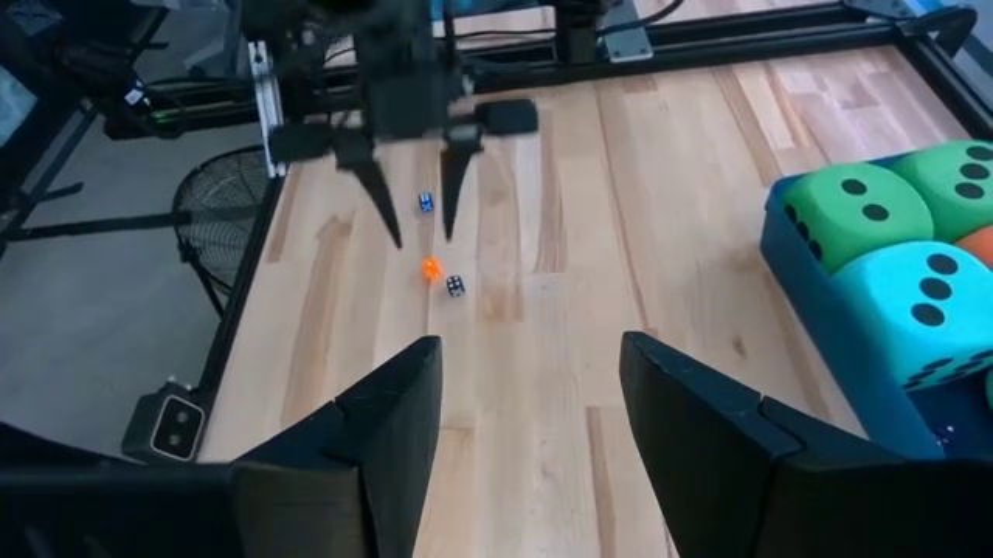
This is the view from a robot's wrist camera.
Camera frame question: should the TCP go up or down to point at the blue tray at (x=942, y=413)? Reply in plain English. To line up on the blue tray, the camera view shows the gripper should go down.
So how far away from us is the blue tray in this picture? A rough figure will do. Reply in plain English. Relative to the camera, the blue tray sits at a depth of 35 centimeters.
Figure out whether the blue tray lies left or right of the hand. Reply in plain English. In this image, the blue tray sits on the gripper's right.
